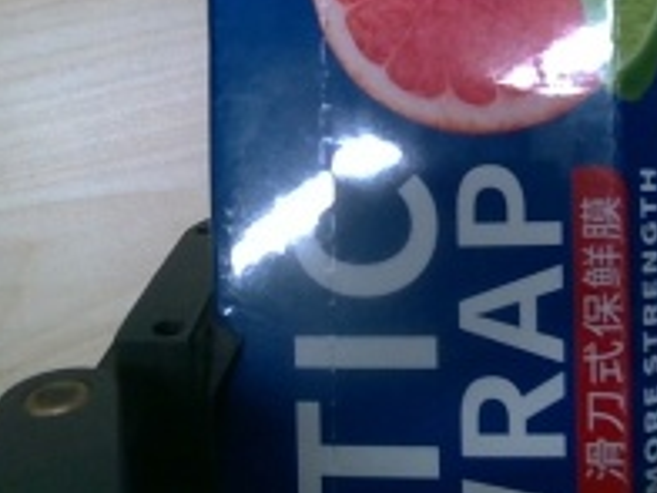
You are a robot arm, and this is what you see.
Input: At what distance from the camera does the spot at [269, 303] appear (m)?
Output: 0.066
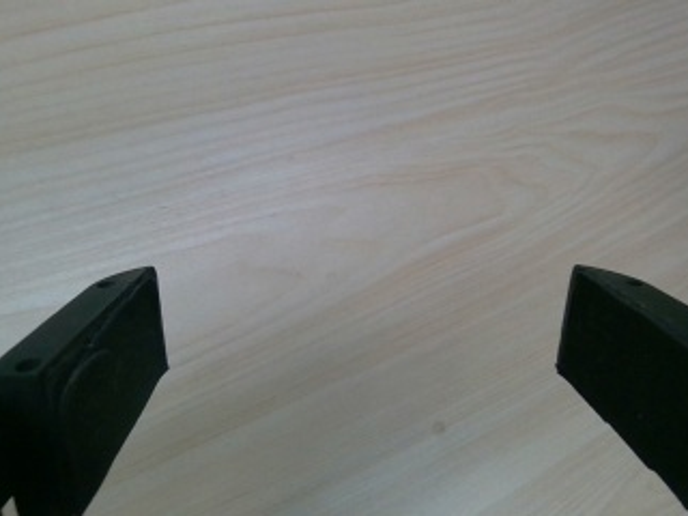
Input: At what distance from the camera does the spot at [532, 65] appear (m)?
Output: 0.264
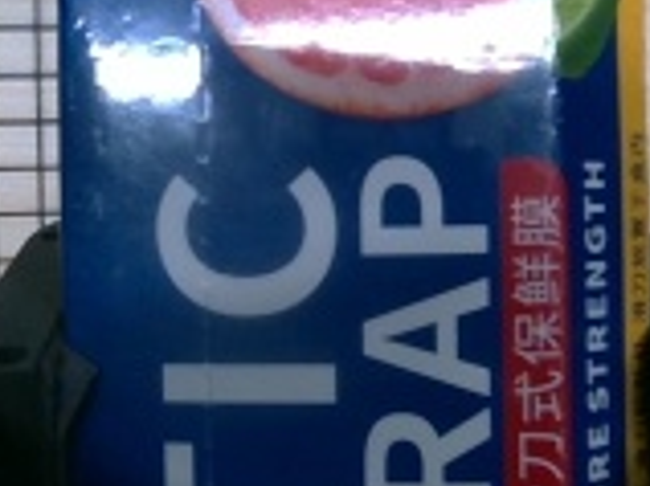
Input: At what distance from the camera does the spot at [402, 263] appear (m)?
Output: 0.067
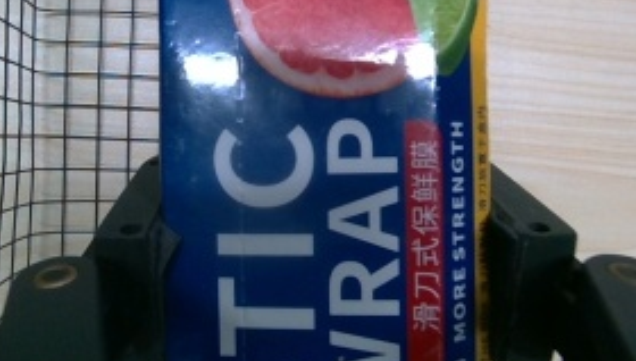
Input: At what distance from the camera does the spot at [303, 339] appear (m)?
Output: 0.065
